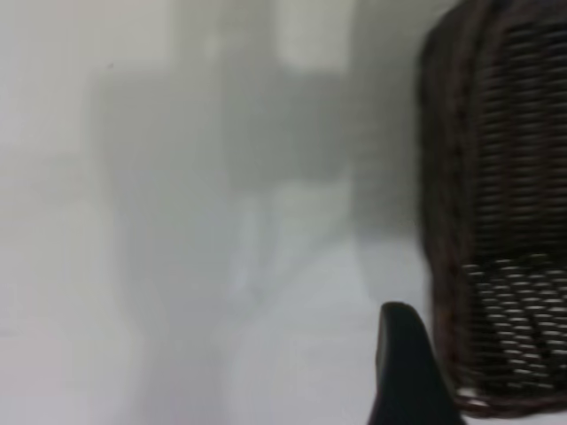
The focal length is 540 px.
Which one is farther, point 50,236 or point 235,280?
point 235,280

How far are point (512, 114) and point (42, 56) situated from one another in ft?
0.814

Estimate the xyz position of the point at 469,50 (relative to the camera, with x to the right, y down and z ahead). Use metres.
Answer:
(0.062, -0.058, 0.188)

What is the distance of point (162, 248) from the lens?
12.29 inches

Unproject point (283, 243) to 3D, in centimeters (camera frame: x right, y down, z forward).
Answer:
(-0.4, 1.5, 32.3)

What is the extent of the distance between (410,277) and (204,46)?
0.608ft

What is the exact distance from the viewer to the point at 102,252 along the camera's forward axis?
0.308 meters

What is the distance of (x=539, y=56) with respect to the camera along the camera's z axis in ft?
0.965

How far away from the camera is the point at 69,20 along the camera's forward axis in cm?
26.7

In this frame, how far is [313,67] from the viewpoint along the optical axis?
0.292 m

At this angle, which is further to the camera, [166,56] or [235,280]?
[235,280]

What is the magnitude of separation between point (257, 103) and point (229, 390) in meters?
0.183

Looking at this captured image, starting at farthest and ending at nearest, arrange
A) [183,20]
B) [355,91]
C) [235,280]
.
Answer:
1. [235,280]
2. [355,91]
3. [183,20]

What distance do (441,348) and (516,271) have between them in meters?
0.100

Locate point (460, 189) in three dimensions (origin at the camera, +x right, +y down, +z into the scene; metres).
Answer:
(0.066, -0.011, 0.212)

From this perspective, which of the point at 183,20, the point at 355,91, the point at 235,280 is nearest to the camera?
the point at 183,20

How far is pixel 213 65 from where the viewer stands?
28.4 cm

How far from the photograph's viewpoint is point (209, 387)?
0.347 m

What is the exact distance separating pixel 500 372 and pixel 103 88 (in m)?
0.243

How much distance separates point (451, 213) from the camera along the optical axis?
8.56 inches

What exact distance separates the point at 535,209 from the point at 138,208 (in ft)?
0.751

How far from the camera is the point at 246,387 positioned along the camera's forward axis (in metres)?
0.351
